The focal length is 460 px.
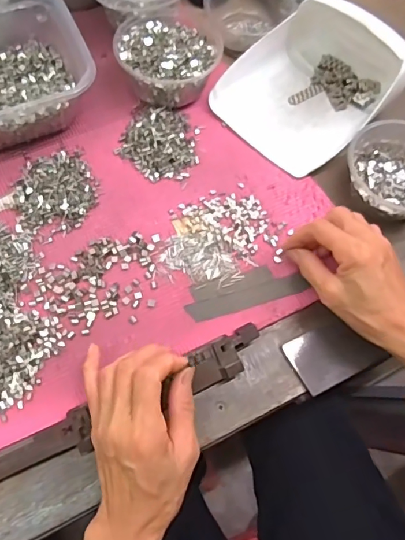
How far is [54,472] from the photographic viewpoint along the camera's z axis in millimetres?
376

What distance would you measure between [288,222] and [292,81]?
0.647 feet

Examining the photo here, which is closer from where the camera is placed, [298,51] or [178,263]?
[178,263]

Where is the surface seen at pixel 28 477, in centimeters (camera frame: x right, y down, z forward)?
(-14.0, 16.6, 37.2)

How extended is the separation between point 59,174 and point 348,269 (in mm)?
286

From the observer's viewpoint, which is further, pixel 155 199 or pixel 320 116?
pixel 320 116

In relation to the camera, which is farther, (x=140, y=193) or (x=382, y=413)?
(x=382, y=413)

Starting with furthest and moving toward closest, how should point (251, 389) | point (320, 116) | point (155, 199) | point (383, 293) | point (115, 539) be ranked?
point (320, 116), point (155, 199), point (251, 389), point (383, 293), point (115, 539)

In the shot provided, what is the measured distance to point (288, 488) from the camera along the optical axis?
531 millimetres

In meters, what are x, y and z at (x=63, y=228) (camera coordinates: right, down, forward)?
(-0.138, -0.042, 0.446)

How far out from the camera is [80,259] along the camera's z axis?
0.435 m

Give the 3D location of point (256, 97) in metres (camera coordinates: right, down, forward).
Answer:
(0.062, -0.201, 0.536)

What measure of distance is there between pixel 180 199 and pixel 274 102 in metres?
0.176

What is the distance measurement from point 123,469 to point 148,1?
1.614ft

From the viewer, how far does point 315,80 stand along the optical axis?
55.6 centimetres

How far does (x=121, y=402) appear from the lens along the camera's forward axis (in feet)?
1.104

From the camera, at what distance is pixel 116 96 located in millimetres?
520

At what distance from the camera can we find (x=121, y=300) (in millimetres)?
423

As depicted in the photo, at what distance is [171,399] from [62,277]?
0.512ft

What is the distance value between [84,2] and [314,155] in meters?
0.362

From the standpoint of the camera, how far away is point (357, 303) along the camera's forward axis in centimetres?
38.5

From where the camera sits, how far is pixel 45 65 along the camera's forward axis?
509 millimetres

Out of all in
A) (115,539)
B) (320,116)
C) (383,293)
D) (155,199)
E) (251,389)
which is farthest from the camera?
(320,116)
